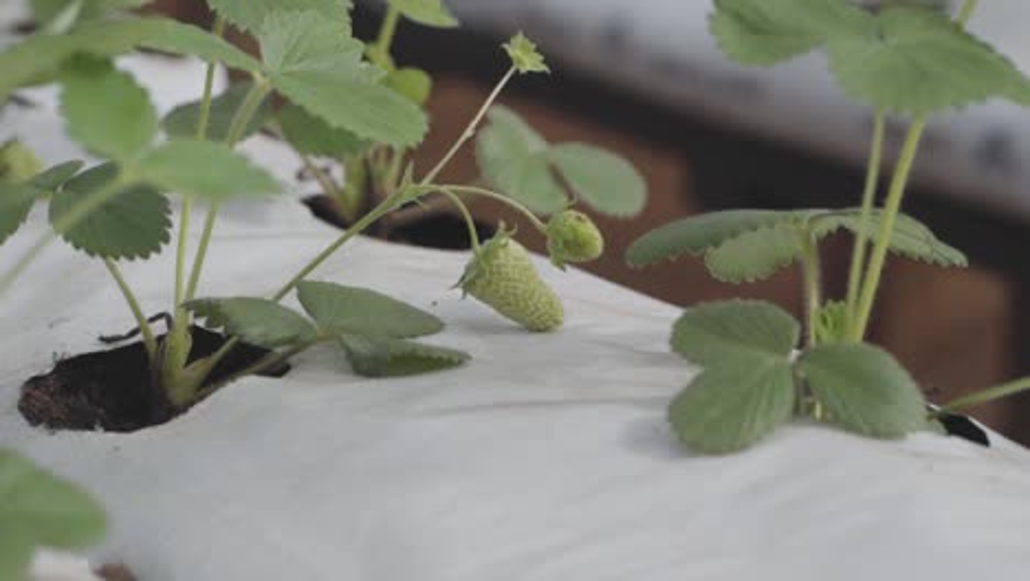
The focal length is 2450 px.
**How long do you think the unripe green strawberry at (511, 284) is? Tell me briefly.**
Probably 32 millimetres.

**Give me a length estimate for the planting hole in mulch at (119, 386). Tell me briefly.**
79 millimetres.

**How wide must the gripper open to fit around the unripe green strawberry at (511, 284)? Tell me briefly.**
18 millimetres, roughly.

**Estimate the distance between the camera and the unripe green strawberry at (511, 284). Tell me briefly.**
Looks like 719 millimetres.

